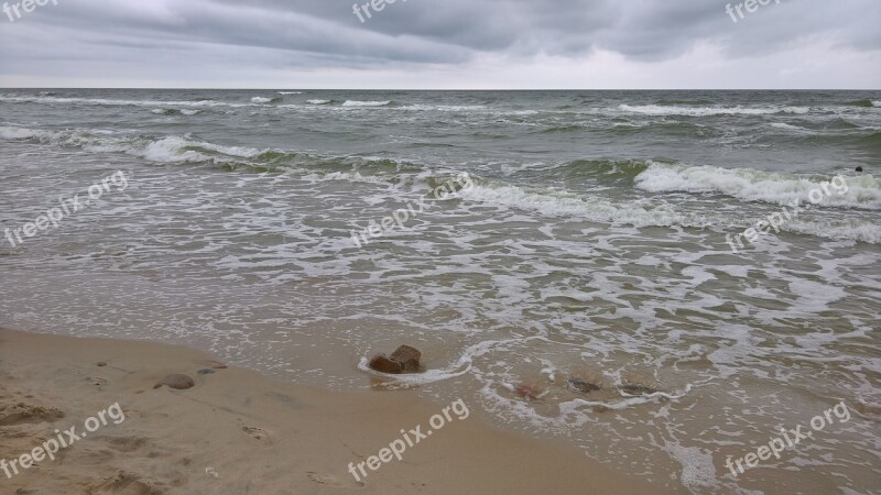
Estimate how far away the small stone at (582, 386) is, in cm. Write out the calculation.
Endpoints: (567, 380), (600, 390)
Real size ≈ 24.1 cm
Size in pixels = √((600 − 567)² + (390 − 380)²) = 34 px
Focal length ≈ 580 px
Depth = focal length × real size ÷ size in pixels = 580 × 24.1 ÷ 34 = 411.1 cm
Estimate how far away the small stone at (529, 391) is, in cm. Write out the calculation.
Endpoints: (514, 388), (540, 395)
Real size ≈ 19.0 cm
Size in pixels = √((540 − 514)² + (395 − 388)²) = 27 px
Depth = focal length × real size ÷ size in pixels = 580 × 19.0 ÷ 27 = 408.1 cm
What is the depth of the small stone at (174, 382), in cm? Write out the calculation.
Endpoints: (154, 385), (194, 385)
Real size ≈ 27.8 cm
Size in pixels = 194 − 154 = 40 px
Depth = focal length × real size ÷ size in pixels = 580 × 27.8 ÷ 40 = 403.1 cm
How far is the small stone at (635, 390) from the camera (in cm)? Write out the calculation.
Endpoints: (618, 386), (657, 391)
Real size ≈ 27.8 cm
Size in pixels = √((657 − 618)² + (391 − 386)²) = 39 px
Depth = focal length × real size ÷ size in pixels = 580 × 27.8 ÷ 39 = 413.4 cm
